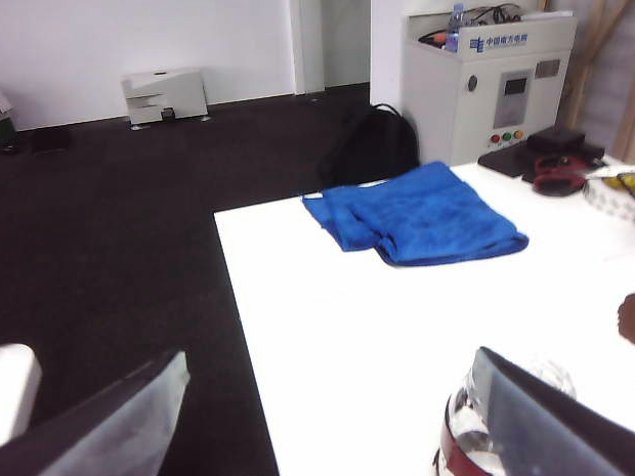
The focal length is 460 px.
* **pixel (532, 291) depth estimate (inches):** 19
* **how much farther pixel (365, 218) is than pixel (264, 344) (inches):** 6
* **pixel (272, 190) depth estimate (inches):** 93
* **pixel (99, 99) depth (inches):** 140
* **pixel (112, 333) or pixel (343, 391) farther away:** pixel (112, 333)
